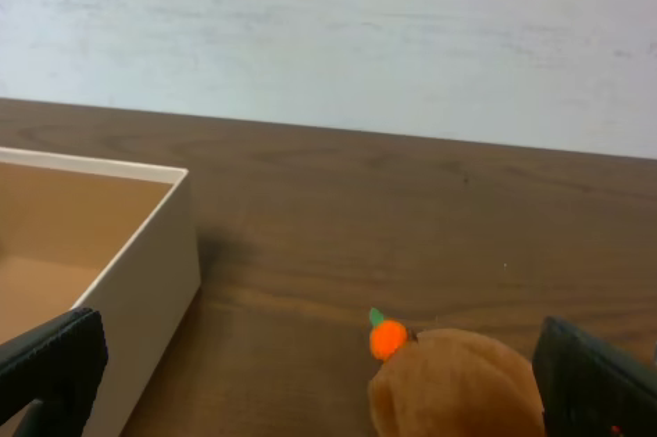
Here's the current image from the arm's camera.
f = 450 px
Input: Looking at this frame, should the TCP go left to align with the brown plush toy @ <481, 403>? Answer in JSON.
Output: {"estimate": false}
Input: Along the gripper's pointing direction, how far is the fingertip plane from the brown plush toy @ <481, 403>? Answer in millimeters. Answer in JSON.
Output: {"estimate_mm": 65}
